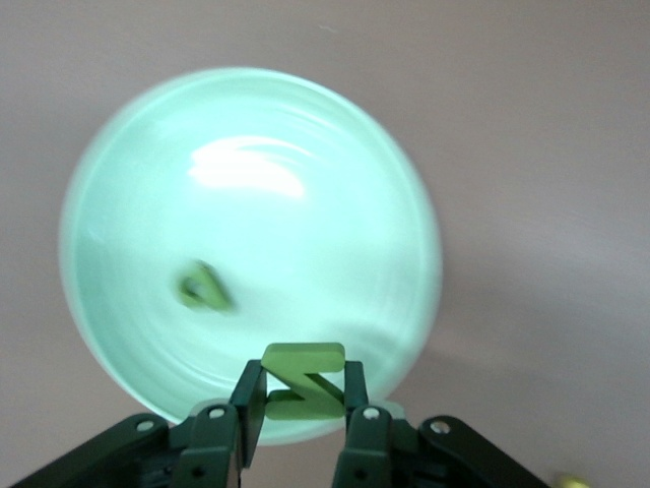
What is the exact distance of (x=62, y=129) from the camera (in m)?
0.234

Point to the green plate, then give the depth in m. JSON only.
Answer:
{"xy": [255, 153], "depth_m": 0.223}

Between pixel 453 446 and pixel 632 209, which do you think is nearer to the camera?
pixel 453 446

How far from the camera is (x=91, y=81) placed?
23.0 centimetres

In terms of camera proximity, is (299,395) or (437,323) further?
(437,323)

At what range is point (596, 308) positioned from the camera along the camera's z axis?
0.740 feet

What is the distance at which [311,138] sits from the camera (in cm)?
21.8

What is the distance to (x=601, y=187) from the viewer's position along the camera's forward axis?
0.219 m

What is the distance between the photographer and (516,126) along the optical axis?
218 millimetres

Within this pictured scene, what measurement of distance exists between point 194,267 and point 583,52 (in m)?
0.248

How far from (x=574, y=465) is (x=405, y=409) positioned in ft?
0.351

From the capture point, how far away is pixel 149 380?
0.227 m

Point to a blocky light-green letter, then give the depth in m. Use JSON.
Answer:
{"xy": [303, 379], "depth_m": 0.147}

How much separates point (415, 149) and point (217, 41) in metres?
0.129

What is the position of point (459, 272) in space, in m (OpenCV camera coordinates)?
(0.076, 0.014, 0.228)

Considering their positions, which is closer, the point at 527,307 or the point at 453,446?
the point at 453,446

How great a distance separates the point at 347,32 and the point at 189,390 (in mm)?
225

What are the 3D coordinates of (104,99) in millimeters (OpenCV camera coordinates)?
(-133, -88, 231)

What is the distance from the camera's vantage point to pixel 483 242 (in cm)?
22.6
